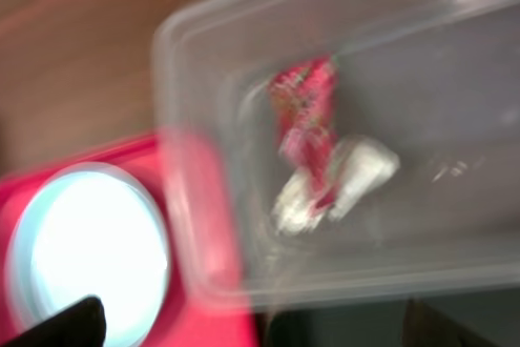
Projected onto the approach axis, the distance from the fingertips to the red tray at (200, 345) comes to 14.5cm.
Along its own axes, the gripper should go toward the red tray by 4.7cm to the left and 18.1cm down.
